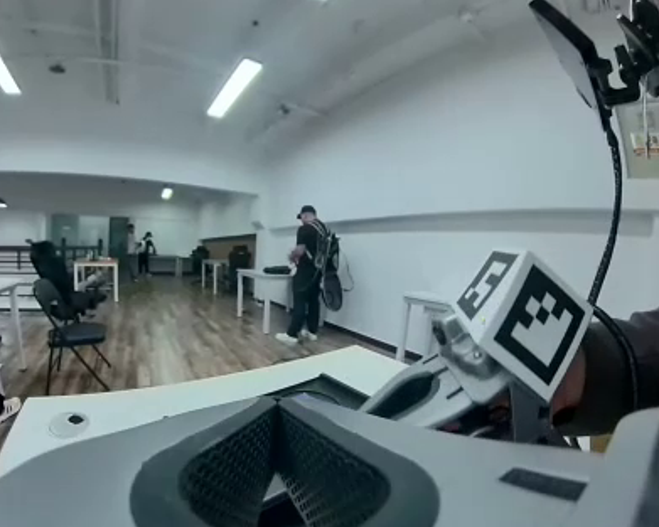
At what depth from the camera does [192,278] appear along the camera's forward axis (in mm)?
5461

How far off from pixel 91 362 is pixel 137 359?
40.3 centimetres

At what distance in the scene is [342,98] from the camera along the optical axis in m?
3.09

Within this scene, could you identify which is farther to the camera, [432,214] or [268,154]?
[268,154]

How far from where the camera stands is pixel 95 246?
12.634 ft

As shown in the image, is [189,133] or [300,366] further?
[189,133]

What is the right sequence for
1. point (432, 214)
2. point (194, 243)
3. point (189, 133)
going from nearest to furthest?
point (432, 214), point (189, 133), point (194, 243)

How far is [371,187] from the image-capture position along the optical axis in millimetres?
2934

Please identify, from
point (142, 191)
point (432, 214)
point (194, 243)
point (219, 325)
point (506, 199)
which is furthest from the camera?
point (194, 243)

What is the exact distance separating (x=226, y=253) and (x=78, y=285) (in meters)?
3.11

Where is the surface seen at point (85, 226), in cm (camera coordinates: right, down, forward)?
(-485.5, -82.9, 366.8)

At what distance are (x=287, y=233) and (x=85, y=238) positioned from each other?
13.875 feet

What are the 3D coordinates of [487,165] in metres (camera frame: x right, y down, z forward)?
(1.373, -0.824, 2.030)

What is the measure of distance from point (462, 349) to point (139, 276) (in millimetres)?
6040

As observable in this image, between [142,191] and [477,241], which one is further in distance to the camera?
[142,191]

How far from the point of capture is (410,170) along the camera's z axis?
2.57 metres

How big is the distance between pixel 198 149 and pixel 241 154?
2.681ft

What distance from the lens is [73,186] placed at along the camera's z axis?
3.35m

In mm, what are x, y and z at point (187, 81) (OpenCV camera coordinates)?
(-1801, -2548, 2712)

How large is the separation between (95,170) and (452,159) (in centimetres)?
454.5

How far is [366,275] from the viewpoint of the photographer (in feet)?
10.12

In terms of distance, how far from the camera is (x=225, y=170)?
13.376 feet

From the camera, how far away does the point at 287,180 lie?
4092 mm
